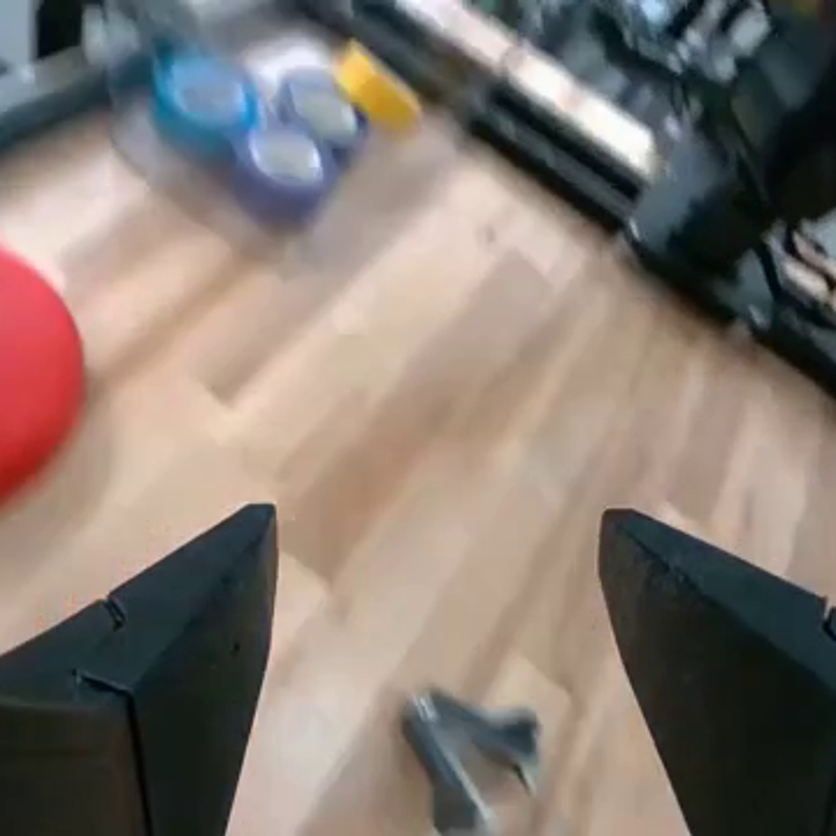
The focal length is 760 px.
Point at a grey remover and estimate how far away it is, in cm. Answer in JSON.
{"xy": [474, 748], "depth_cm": 30.8}
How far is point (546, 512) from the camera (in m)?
0.407
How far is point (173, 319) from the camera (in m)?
0.389
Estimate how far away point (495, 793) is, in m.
0.315
